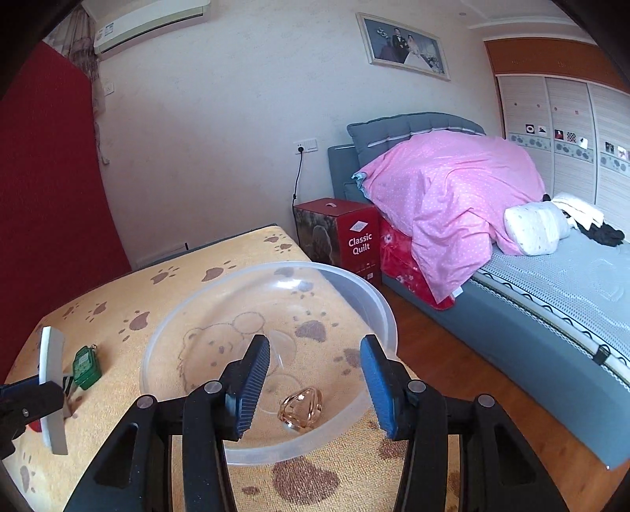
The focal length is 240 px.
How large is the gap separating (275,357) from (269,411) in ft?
0.185

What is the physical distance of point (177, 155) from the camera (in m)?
1.213

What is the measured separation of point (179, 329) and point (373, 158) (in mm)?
1574

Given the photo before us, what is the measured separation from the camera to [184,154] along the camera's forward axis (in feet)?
4.042

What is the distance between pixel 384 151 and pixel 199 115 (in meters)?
1.254

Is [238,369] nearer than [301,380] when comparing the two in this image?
Yes

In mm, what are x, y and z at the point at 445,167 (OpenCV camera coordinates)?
(567, -483, 881)

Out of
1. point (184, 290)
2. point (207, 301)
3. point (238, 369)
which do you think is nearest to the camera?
point (238, 369)

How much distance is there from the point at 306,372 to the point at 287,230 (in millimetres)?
1562

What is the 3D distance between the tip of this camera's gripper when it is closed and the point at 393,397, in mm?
62

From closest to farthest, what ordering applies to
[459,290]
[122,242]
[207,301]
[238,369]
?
[238,369] → [207,301] → [459,290] → [122,242]

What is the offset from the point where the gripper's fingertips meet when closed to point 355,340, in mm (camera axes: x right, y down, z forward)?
(34, 20, 86)

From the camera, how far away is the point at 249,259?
1.304 feet

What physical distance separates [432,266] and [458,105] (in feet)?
7.288

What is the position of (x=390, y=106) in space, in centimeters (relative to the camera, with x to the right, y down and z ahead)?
(61.2, -142.8, 159.0)

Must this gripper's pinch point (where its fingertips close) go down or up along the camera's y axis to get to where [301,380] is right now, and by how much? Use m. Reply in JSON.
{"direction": "down", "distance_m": 0.046}

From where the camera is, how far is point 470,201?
79.4cm

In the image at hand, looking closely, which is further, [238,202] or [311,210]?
[238,202]

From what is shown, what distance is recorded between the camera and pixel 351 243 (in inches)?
50.47

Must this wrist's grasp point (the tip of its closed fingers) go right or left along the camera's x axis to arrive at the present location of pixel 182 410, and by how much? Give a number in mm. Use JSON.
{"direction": "left", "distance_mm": 48}

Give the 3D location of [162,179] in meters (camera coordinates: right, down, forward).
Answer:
(-0.981, -0.631, 1.231)

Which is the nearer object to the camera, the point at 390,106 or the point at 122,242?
the point at 122,242

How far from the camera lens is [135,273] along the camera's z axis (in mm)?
437

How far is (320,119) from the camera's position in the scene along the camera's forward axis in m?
1.466

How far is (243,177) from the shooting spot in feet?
4.742

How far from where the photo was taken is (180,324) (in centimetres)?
23.8

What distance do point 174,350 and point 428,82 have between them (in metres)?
2.680
